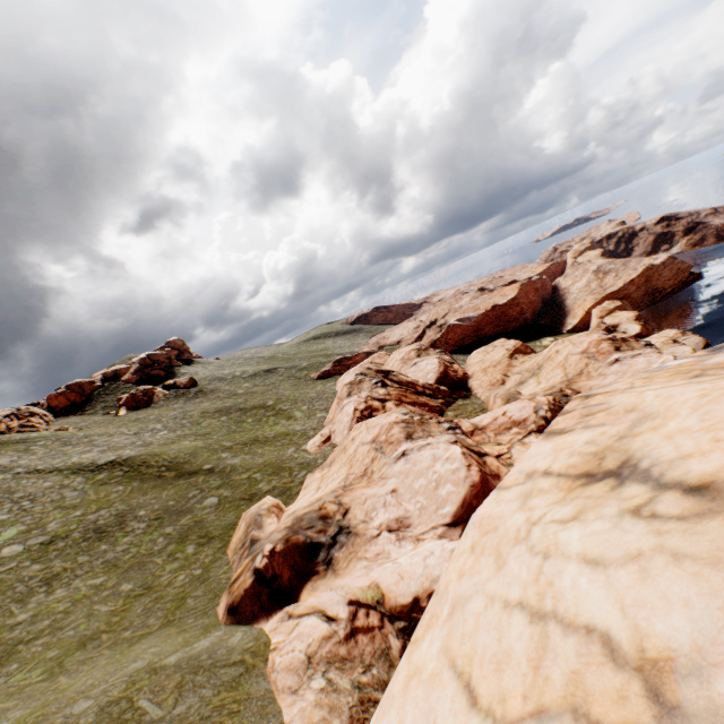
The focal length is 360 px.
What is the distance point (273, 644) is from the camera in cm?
1577

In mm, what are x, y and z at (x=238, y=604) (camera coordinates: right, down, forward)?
(-6256, 12254, 18281)

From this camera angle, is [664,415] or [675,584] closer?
[675,584]

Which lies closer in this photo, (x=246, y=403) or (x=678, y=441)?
(x=678, y=441)

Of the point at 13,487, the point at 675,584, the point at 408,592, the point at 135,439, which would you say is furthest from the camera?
the point at 135,439

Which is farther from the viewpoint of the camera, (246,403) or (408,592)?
(246,403)

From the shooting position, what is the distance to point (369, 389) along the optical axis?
42438mm

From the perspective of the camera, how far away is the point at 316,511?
913 inches

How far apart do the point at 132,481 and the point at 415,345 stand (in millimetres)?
42209

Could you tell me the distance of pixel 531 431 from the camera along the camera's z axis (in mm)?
33594

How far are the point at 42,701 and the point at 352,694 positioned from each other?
1150 centimetres

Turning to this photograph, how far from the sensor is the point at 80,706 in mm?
12523

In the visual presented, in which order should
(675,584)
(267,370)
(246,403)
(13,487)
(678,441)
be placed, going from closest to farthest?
(675,584), (678,441), (13,487), (246,403), (267,370)

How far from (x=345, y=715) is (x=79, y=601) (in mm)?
18705

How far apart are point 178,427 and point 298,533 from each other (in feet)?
124

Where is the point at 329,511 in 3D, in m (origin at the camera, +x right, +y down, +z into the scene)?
(-2.08, 9.69, 23.41)

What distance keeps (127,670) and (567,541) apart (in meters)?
19.3

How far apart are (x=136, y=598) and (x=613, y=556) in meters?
26.7

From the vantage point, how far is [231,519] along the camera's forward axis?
92.9 ft

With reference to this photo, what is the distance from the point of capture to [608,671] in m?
2.02

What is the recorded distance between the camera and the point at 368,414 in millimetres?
38188

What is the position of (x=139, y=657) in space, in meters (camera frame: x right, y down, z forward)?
(-9.47, 12.61, 15.43)

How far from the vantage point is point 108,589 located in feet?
72.0
